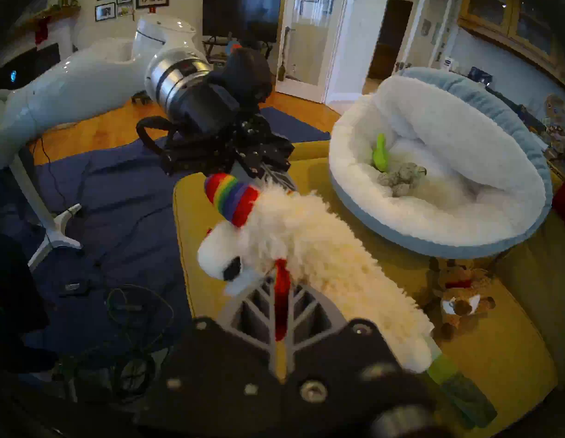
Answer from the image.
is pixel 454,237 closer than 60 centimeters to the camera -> Yes.
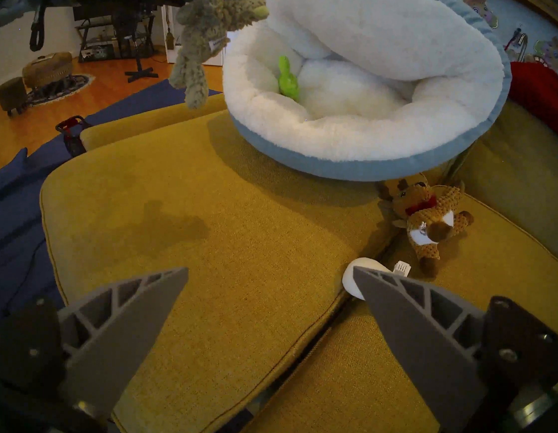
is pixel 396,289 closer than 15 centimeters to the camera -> Yes.
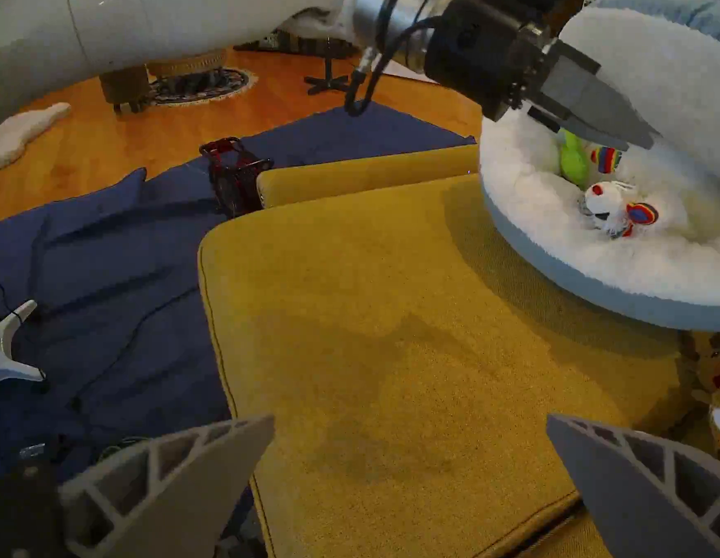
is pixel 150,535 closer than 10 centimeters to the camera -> Yes.
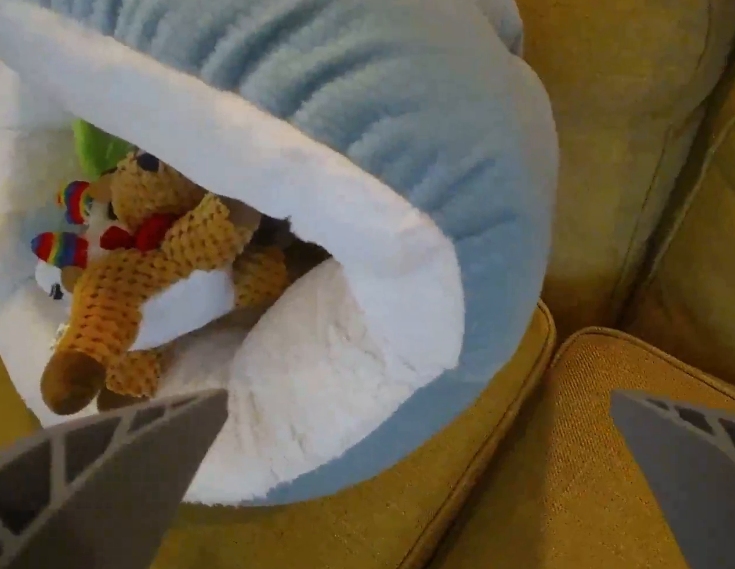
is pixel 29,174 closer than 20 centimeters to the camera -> No.
